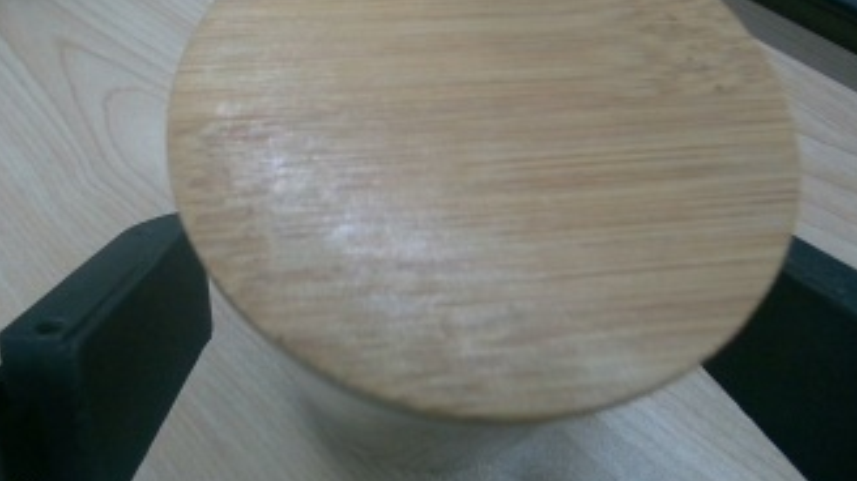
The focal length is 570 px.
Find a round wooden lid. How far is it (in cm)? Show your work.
Pixel: (484, 158)
Edge pixels: (171, 159), (795, 159)
Size in pixels = 795 - 171 = 624 px
Actual size ≈ 6.2 cm
Distance from the camera = focal length * actual size / size in pixels = 570 * 6.2 / 624 = 5.7 cm
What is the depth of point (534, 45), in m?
0.065
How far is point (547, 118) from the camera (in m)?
0.060
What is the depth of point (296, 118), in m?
0.060
